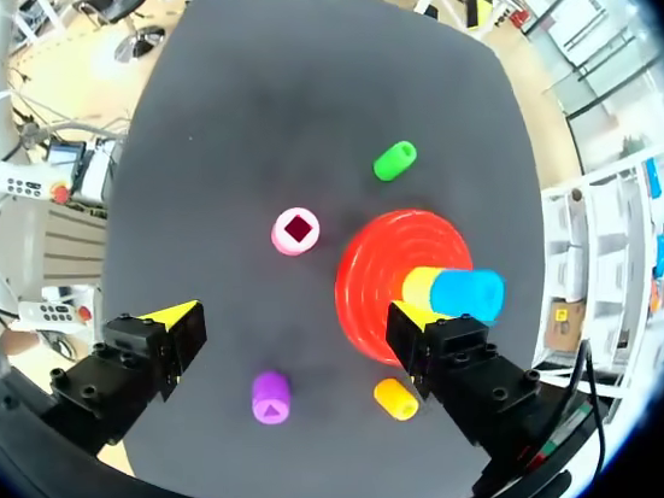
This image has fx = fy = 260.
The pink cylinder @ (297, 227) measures 3.6 cm across.
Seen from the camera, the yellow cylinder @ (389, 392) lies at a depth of 21.2 cm.
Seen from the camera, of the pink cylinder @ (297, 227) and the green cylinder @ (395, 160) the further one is the green cylinder.
